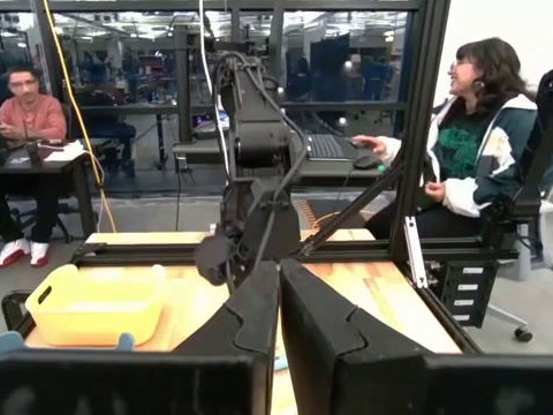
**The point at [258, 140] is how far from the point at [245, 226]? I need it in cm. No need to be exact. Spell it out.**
Eleven centimetres.

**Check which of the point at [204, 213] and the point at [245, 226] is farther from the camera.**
The point at [204, 213].

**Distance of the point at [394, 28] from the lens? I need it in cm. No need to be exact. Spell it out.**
Three hundred forty-five centimetres.

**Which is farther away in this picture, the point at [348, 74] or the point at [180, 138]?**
The point at [348, 74].

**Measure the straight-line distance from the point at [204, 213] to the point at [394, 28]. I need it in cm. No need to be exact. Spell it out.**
Two hundred thirty-eight centimetres.

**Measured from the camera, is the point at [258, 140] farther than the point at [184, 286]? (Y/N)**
N.

